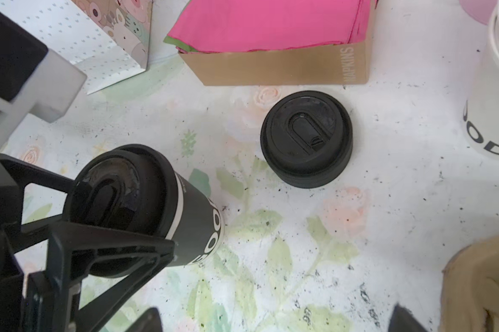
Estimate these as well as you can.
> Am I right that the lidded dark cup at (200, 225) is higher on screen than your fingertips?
Yes.
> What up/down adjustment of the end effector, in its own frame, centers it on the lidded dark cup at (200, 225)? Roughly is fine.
Down: 0.06 m.
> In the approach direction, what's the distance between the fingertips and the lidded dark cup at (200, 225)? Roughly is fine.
Around 0.12 m.
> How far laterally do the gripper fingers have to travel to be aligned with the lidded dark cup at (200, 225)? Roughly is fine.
Left: 0.06 m.
